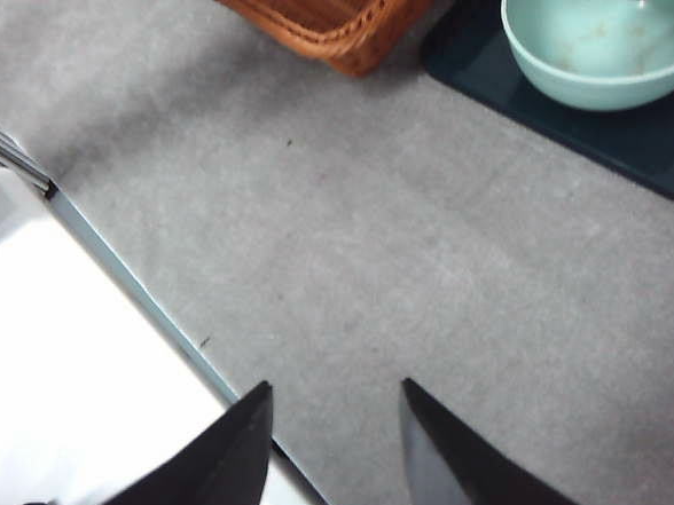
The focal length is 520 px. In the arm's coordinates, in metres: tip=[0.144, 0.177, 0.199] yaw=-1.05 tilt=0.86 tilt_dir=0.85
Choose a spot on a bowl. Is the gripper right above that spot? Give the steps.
Bowl: at (600, 50)
Spot straight below the gripper: (452, 461)
Offset right in the image ~ 0.116 m
Offset up in the image ~ 0.241 m
Image right, in the arm's axes = (cos(yaw), sin(yaw)) = (cos(-1.05), sin(-1.05)) = (0.498, -0.867)
Image up, in the arm's axes = (-sin(yaw), cos(yaw)) = (0.867, 0.498)
Move = offset right * image right + offset up * image up = 0.116 * (0.498, -0.867) + 0.241 * (0.867, 0.498) = (0.267, 0.019) m
Target = tip + move = (0.144, 0.177) + (0.267, 0.019) = (0.411, 0.196) m
Distance to move = sqrt(0.267**2 + 0.019**2) = 0.268 m
Lined up (within 0.02 m)? 0.268 >= 0.02, so no
